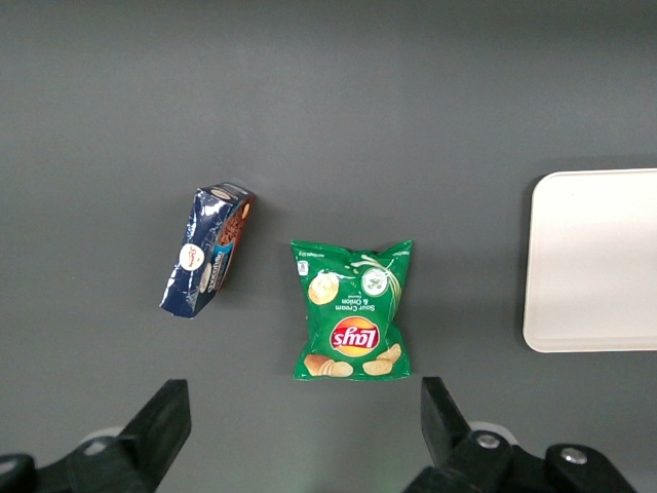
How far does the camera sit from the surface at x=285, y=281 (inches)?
22.5

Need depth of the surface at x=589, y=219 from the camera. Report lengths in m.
0.537

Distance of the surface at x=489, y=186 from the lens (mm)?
532

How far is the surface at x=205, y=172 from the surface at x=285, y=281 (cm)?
18.6

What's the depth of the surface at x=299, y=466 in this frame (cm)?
63.2

